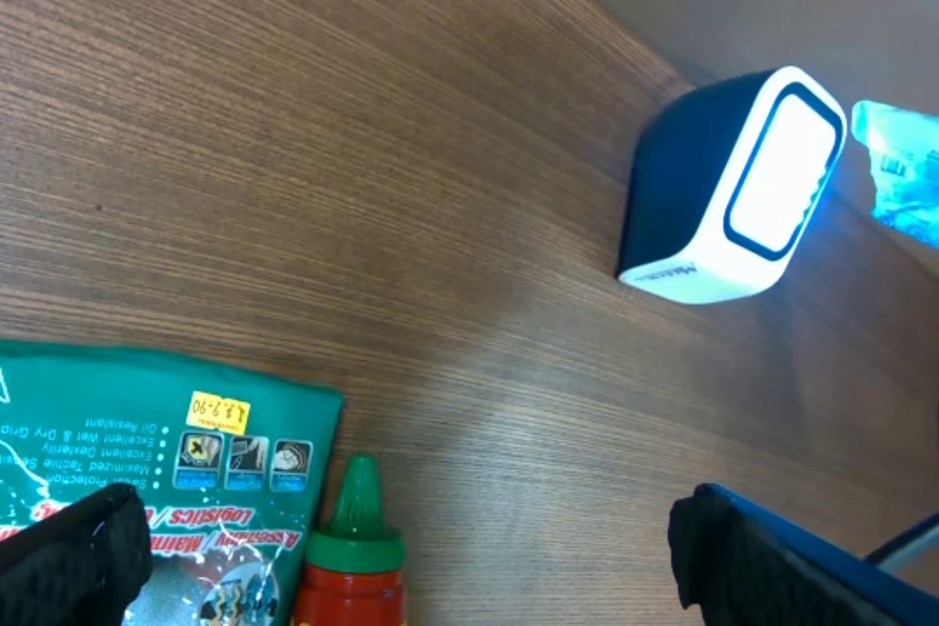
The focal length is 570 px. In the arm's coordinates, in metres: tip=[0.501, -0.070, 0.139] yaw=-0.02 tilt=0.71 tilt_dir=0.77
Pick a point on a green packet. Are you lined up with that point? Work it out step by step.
Green packet: at (47, 419)
Spot straight below the gripper: (230, 411)
Offset right in the picture ≈ -0.057 m
Offset up in the picture ≈ 0.001 m
Picture right, in the arm's axes = (cos(yaw), sin(yaw)) = (cos(-0.02), sin(-0.02)) = (1.000, -0.020)
Picture up, in the arm's axes = (-sin(yaw), cos(yaw)) = (0.020, 1.000)
Move = offset right * picture right + offset up * picture up = -0.057 * (1.000, -0.020) + 0.001 * (0.020, 1.000) = (-0.057, 0.002) m
New position = tip + move = (0.501, -0.070) + (-0.057, 0.002) = (0.444, -0.068) m
Distance to move = sqrt((-0.057)^2 + 0.002^2) = 0.057 m
Lined up (within 0.02 m)? 0.057 >= 0.02, so no
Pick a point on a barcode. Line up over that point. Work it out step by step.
Barcode: at (894, 167)
Spot straight below the gripper: (230, 411)
Offset right in the picture ≈ 0.307 m
Offset up in the picture ≈ 0.115 m
Picture right, in the arm's axes = (cos(yaw), sin(yaw)) = (cos(-0.02), sin(-0.02)) = (1.000, -0.020)
Picture up, in the arm's axes = (-sin(yaw), cos(yaw)) = (0.020, 1.000)
Move = offset right * picture right + offset up * picture up = 0.307 * (1.000, -0.020) + 0.115 * (0.020, 1.000) = (0.309, 0.109) m
New position = tip + move = (0.501, -0.070) + (0.309, 0.109) = (0.810, 0.039) m
Distance to move = sqrt(0.309^2 + 0.109^2) = 0.328 m
Lined up before the move (within 0.02 m)? 0.328 >= 0.02, so no
